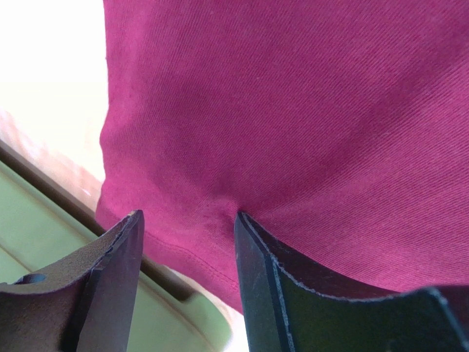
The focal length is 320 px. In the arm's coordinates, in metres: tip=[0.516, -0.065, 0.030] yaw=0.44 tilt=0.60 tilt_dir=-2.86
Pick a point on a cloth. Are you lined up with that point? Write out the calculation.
Cloth: pixel (303, 114)
Spot straight below the gripper: (201, 206)
Offset right in the image ≈ 0.034 m
Offset up in the image ≈ 0.063 m
Image right, in the arm's axes = (cos(yaw), sin(yaw)) = (cos(0.44), sin(0.44)) = (0.905, 0.426)
Image up, in the arm's axes = (-sin(yaw), cos(yaw)) = (-0.426, 0.905)
Move = offset right × image right + offset up × image up = 0.034 × (0.905, 0.426) + 0.063 × (-0.426, 0.905) = (0.004, 0.071) m
Target = tip + move = (0.516, -0.065) + (0.004, 0.071) = (0.520, 0.006) m
Length of the move = √(0.004² + 0.071²) = 0.071 m
Lined up (within 0.02 m)? 0.071 ≥ 0.02, so no
